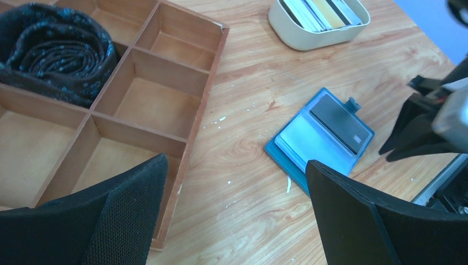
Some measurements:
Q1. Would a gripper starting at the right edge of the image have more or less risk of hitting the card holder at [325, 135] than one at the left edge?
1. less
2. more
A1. 2. more

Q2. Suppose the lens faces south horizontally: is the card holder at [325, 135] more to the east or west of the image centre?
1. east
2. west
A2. 2. west

